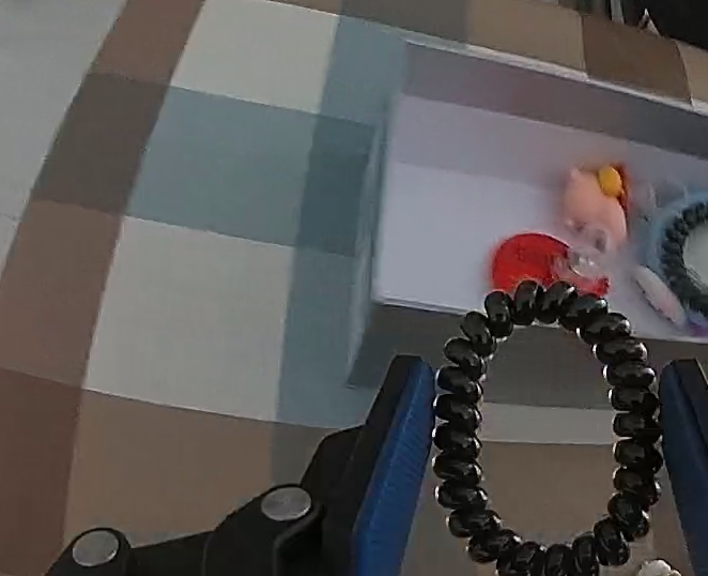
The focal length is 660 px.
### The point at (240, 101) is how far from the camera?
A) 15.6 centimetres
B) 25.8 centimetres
B) 25.8 centimetres

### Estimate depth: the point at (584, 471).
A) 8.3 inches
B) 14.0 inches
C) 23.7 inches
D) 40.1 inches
A) 8.3 inches

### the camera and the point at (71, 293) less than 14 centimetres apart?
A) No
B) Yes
A) No

